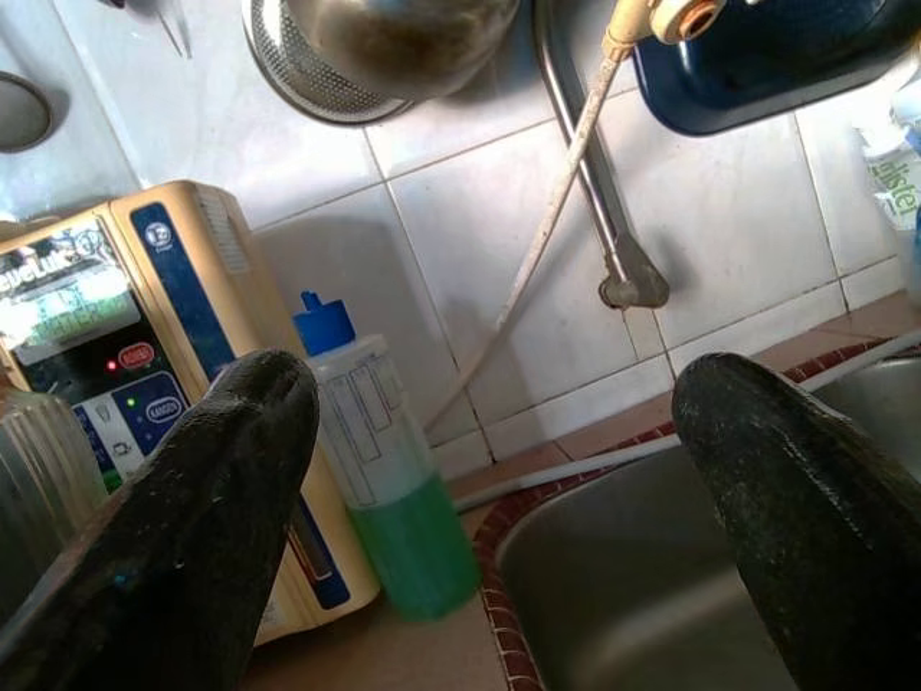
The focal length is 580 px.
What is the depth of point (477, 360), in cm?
53.4
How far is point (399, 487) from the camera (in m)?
0.34
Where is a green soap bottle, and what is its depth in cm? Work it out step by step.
Location: (390, 490)
Edge pixels: (309, 292), (445, 613)
Size in the image = sqrt((445 - 309)**2 + (613 - 292)**2) = 349 px
Real size ~ 21.4 cm
Depth = focal length * real size / size in the image = 580 * 21.4 / 349 = 35.6 cm
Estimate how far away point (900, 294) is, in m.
0.57
